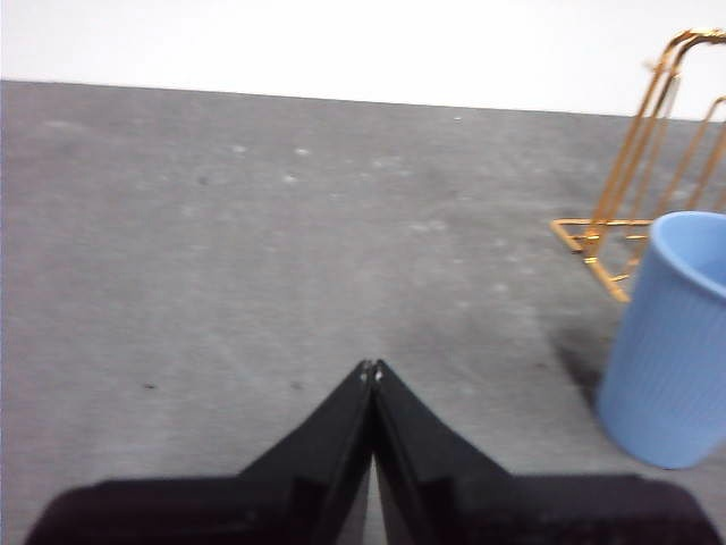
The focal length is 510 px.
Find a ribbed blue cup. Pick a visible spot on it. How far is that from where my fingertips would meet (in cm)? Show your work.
Where the fingertips would meet: pixel (371, 377), depth ~ 13.3 cm
Ribbed blue cup: pixel (661, 396), depth ~ 23.9 cm
Forward = object depth - fingertip depth = 23.9 - 13.3 = 10.6 cm
Right of the fingertips ~ 13.4 cm
Down from the fingertips ~ 3.0 cm
Distance = sqrt(forward**2 + right**2 + down**2) = sqrt(10.6**2 + 13.4**2 + 3.0**2) = 17.3 cm
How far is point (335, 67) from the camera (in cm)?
67.9
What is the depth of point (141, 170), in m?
0.46
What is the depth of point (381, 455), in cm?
10.6
